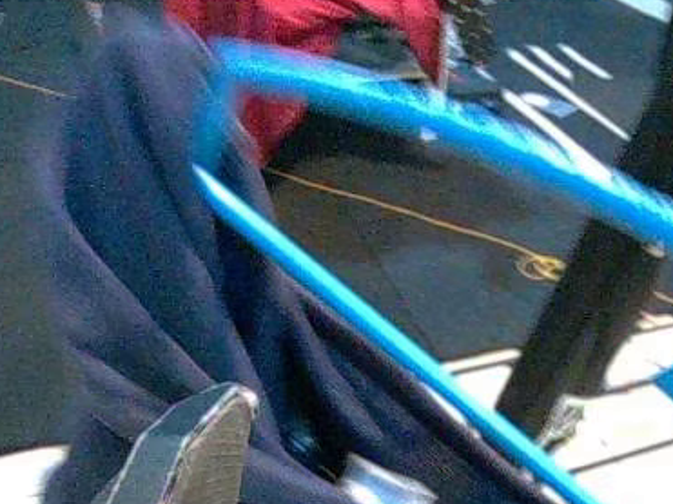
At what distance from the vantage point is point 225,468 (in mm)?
95

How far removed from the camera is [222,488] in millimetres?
94

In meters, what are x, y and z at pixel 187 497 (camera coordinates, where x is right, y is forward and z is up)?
(-0.017, 0.082, -0.028)

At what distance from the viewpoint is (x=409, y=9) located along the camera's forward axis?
1.448 metres

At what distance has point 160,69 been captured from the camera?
0.574ft

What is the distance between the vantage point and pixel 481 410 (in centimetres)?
17.4

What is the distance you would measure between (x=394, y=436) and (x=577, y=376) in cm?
57.1

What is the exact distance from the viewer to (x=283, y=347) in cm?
18.9

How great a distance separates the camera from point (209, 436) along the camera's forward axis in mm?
90

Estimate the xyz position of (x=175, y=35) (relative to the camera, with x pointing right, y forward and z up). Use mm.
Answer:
(-37, 177, 50)

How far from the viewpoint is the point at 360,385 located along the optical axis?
0.627 ft

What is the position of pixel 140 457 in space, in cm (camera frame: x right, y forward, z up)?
(-2.3, 8.6, -2.4)

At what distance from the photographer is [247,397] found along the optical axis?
0.351 ft
